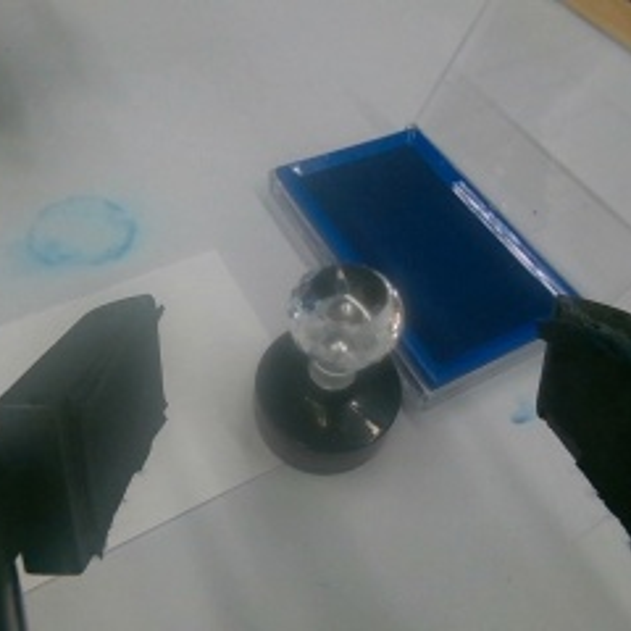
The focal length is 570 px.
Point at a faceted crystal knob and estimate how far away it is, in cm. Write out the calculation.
Location: (343, 303)
Opposite edges: (298, 343), (398, 297)
Apparent size = √((398 − 298)² + (343 − 297)²) = 110 px
Real size ≈ 3.2 cm
Distance from the camera = focal length × real size ÷ apparent size = 570 × 3.2 ÷ 110 = 16.6 cm
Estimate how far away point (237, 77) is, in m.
0.344
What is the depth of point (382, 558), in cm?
19.4
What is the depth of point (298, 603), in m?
0.184
